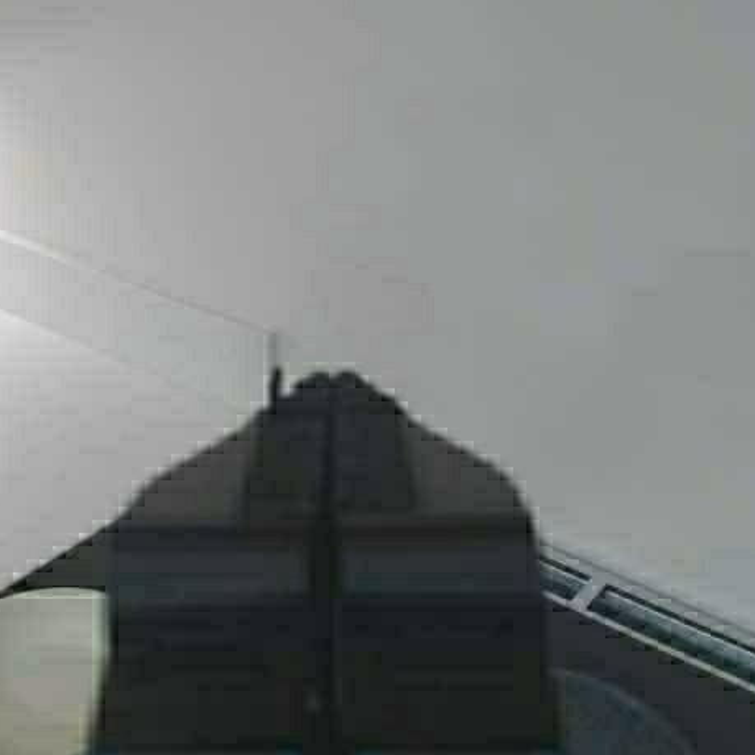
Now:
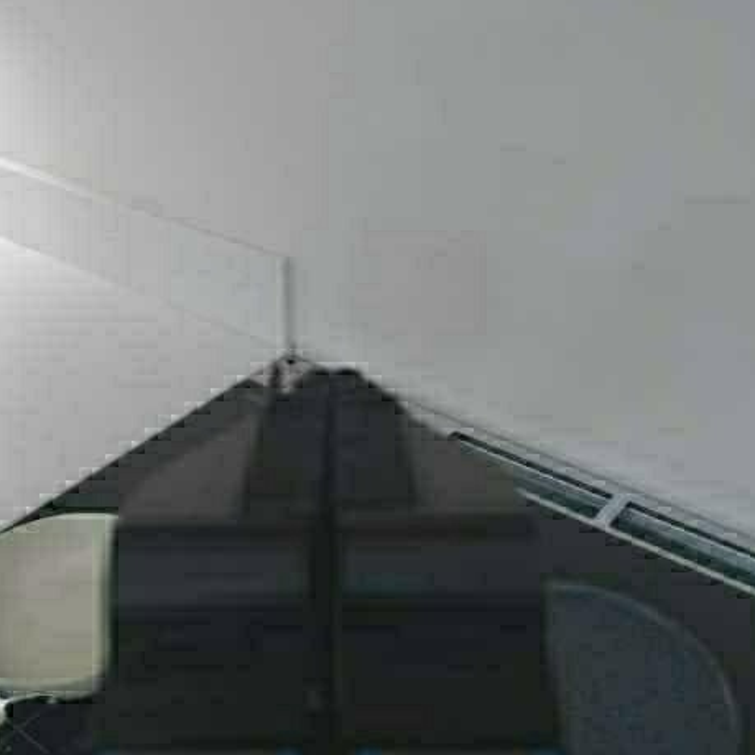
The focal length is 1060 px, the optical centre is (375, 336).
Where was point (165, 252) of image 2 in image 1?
[148, 322]
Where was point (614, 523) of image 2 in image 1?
[590, 606]
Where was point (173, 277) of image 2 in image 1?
[156, 346]
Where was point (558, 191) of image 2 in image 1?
[530, 276]
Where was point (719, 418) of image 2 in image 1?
[686, 500]
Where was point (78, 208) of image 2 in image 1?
[63, 276]
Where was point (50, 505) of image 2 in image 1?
[23, 583]
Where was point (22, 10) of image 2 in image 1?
[13, 85]
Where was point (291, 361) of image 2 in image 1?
hidden
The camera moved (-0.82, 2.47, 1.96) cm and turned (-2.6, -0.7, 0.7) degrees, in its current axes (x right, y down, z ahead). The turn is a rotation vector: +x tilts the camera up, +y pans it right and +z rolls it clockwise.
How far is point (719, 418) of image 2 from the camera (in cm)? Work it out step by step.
Match in image 1: (686, 500)
Lens distortion: small
Without the rotation = (686, 500) rotated by (2.6, 0.7, -0.7) degrees = (700, 448)
Disparity in y = 448 - 418 = 30 px
Pixels from centre = 448 - 336 = 112 px
Depth = (focal length * move down - pixels from centre * move ahead) / disparity = (1060 * 2.47 - 112 * 1.96) / 30 = (2618.2 - 219.52) / 30 = 2398.68 / 30 = 80.0 cm
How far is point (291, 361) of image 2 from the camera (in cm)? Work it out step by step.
Match in image 1: hidden, so can't triangulate
Depth ~ 100.5 cm
